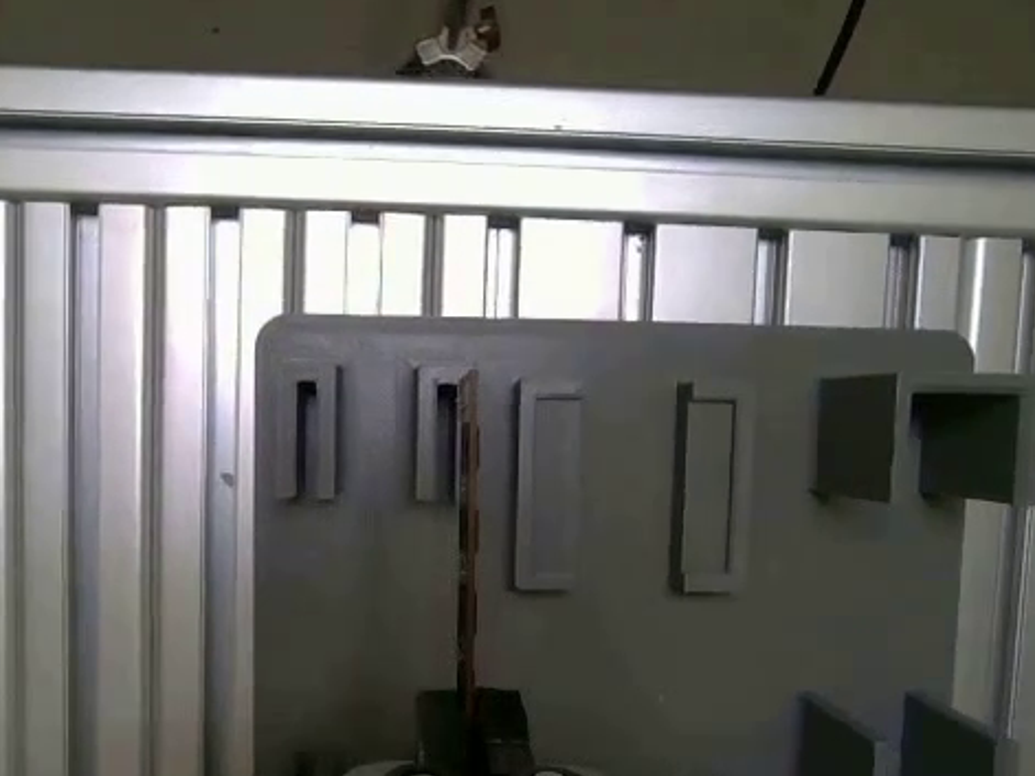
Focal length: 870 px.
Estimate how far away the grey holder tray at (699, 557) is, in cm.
25.5
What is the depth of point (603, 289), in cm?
25.0
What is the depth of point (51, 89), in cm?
24.1
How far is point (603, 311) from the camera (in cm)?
25.0
